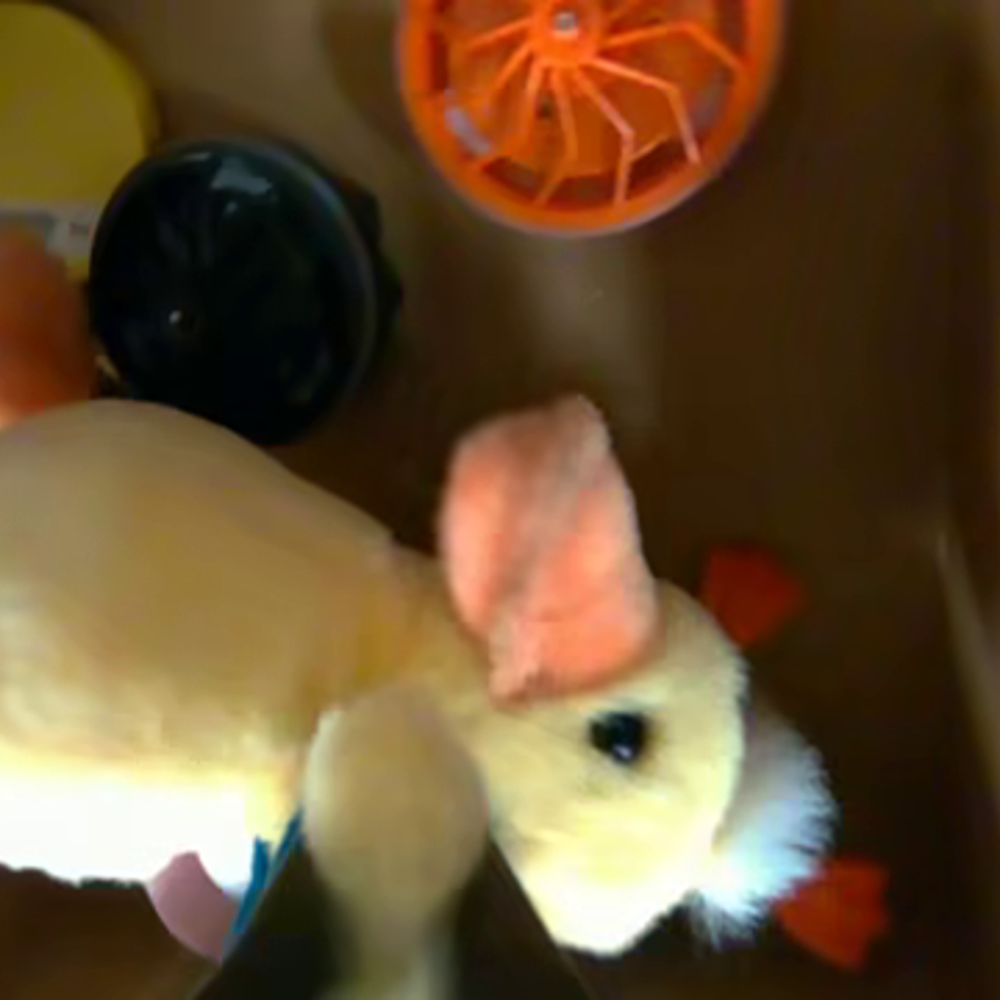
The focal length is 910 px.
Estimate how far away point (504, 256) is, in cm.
15.8
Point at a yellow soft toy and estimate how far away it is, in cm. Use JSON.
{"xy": [118, 615], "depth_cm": 11.0}
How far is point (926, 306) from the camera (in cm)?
14.2
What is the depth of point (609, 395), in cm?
16.1
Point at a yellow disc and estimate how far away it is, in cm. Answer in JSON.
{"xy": [31, 106], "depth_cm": 16.4}
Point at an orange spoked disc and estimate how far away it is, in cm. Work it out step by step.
Pixel: (581, 98)
Edge pixels: (412, 118), (754, 118)
Apparent size = 754 - 412 = 342 px
Actual size ≈ 4.7 cm
Depth = focal length * actual size / apparent size = 910 * 4.7 / 342 = 12.5 cm
